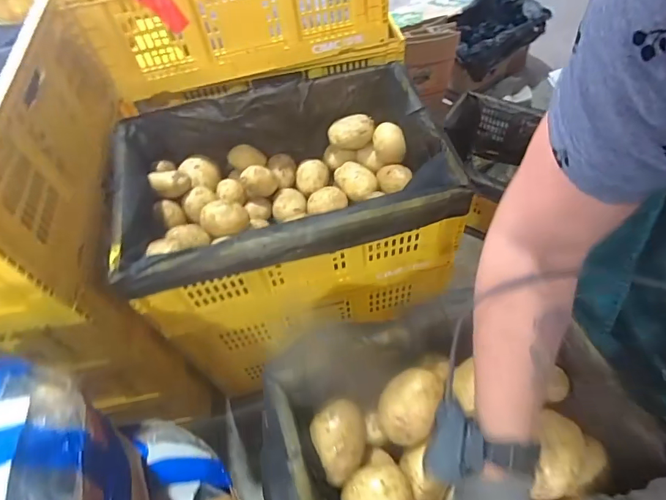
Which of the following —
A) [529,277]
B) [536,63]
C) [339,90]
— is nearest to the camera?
[529,277]

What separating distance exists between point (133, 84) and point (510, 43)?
4.823 ft

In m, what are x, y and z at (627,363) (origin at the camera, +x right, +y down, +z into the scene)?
(0.433, 0.166, 0.615)

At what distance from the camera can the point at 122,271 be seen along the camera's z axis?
65.5 centimetres

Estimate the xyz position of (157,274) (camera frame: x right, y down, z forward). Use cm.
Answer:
(-26.7, 3.7, 65.5)

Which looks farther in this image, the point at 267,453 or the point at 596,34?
the point at 267,453

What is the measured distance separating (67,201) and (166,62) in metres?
0.351

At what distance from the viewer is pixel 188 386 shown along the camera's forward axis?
102.2 centimetres

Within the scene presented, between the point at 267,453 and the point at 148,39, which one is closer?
the point at 267,453

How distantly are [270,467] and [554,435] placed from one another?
1.148 feet

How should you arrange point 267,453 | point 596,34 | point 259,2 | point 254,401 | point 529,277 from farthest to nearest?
point 254,401, point 259,2, point 267,453, point 529,277, point 596,34

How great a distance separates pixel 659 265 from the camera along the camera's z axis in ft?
1.629

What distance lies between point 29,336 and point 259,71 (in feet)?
2.169

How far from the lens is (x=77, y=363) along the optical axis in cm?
78.3

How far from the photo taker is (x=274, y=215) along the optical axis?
0.937 m

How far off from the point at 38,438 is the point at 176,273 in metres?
0.287

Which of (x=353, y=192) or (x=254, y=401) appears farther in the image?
(x=254, y=401)

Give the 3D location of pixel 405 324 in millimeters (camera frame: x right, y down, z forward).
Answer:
(98, 100, 570)

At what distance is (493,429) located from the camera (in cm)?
36.8

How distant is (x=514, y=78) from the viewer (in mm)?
1842

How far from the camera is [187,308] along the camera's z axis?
31.38 inches

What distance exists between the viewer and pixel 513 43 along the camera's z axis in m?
1.691

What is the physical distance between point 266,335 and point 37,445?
595 millimetres
